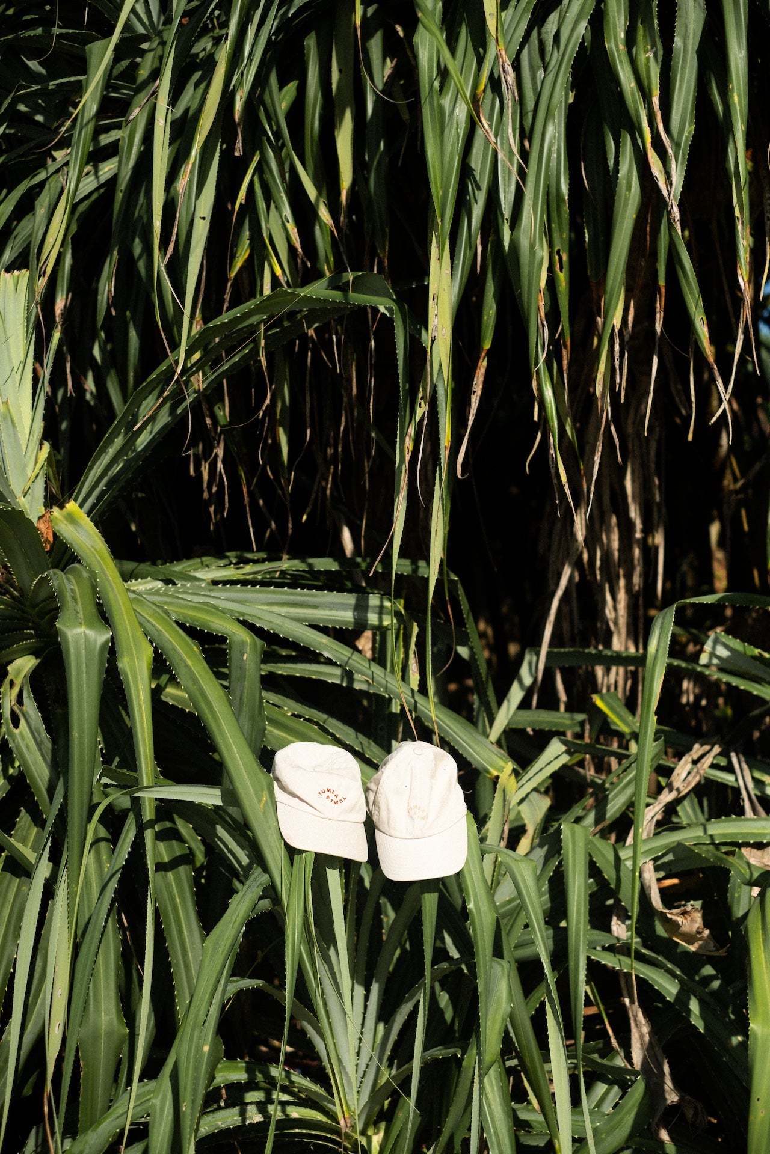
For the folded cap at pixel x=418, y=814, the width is 0.17 metres.
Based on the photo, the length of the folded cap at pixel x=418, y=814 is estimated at 0.24 metres.
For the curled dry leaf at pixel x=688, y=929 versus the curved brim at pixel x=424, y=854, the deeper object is the curled dry leaf.
